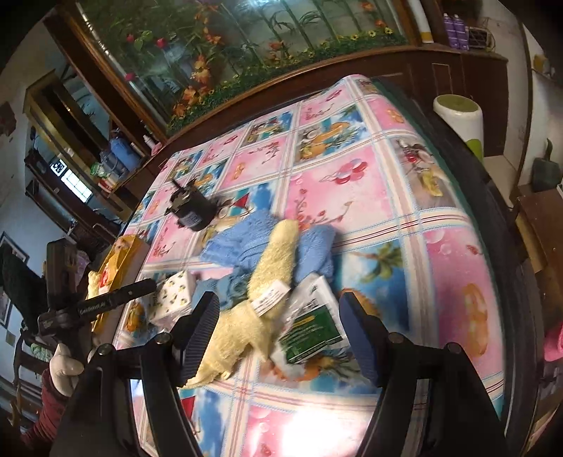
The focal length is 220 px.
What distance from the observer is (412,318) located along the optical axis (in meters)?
0.124

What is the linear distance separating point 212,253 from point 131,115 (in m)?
1.820

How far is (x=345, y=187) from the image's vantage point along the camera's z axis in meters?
0.236

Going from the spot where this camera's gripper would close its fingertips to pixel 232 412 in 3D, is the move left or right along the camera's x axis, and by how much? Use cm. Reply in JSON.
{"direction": "left", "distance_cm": 4.5}

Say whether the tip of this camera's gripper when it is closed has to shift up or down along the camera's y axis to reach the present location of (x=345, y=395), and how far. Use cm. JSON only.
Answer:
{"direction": "down", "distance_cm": 7.9}

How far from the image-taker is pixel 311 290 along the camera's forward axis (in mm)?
168

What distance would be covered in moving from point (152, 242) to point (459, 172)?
21.15 inches

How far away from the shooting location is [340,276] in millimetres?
178

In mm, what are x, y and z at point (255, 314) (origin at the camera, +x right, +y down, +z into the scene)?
(-19, 61, 165)

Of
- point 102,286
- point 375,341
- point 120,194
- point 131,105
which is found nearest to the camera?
point 375,341

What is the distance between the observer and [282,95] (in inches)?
42.29

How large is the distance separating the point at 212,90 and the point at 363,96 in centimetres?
121.8

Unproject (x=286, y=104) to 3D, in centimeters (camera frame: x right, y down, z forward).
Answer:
(2.2, -38.3, 53.8)

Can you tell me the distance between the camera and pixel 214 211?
340 mm

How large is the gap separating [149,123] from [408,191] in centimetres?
175.6

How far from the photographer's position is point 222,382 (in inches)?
6.81

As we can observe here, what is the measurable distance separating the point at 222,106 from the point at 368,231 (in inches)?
52.99

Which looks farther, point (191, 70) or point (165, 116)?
point (165, 116)

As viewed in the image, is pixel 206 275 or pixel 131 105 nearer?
pixel 206 275

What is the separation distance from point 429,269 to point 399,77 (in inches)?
51.27

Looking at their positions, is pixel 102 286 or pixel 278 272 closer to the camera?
pixel 278 272

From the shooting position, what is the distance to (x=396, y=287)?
0.144m

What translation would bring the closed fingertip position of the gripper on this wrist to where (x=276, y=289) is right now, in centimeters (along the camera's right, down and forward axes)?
(-0.3, 0.3, 3.5)

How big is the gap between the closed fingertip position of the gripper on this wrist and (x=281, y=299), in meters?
0.040

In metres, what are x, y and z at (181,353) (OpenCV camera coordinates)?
(-0.037, 0.044, 0.069)

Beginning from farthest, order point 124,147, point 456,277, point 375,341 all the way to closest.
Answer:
point 124,147 > point 456,277 > point 375,341

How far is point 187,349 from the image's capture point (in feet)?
0.236
